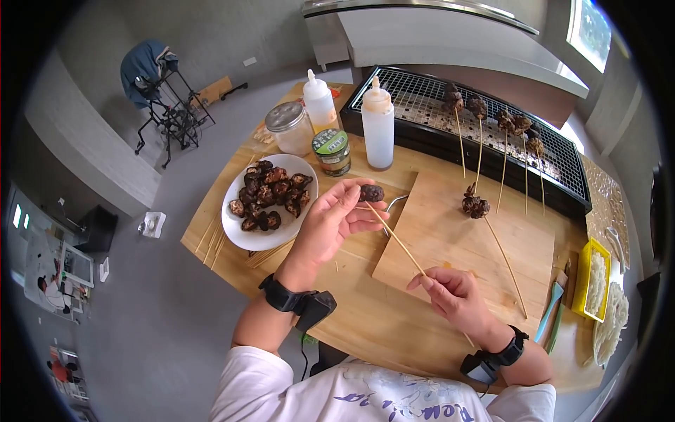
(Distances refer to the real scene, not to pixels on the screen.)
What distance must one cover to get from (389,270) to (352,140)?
27.6 cm

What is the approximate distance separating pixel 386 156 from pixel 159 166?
252.9 centimetres

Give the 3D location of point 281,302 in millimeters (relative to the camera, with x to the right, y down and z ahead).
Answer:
(-72, 111, 255)

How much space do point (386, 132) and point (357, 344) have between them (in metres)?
0.332

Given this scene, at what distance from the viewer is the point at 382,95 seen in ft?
0.862

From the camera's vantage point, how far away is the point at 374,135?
333 millimetres

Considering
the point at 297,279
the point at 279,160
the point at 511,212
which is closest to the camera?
the point at 297,279

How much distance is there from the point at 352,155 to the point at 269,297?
312 millimetres

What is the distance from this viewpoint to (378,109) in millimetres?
274

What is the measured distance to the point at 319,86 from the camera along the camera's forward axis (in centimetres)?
31.2

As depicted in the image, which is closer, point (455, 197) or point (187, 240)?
point (455, 197)

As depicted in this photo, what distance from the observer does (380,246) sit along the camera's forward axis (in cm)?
33.7

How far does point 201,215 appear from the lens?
435 mm

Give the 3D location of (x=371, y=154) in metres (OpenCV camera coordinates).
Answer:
(0.060, -0.108, 0.368)

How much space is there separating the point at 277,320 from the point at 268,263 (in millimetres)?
116

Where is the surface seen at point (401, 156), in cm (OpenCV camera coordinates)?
(12.8, -11.8, 40.7)

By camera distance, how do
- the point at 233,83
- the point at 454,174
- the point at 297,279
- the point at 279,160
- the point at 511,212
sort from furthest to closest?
1. the point at 233,83
2. the point at 279,160
3. the point at 454,174
4. the point at 511,212
5. the point at 297,279

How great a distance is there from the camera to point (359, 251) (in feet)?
1.107

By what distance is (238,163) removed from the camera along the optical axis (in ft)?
1.567

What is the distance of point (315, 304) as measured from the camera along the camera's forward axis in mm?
256

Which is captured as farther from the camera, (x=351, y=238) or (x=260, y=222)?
(x=260, y=222)

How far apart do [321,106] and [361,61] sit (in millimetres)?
282

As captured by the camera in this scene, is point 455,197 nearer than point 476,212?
No
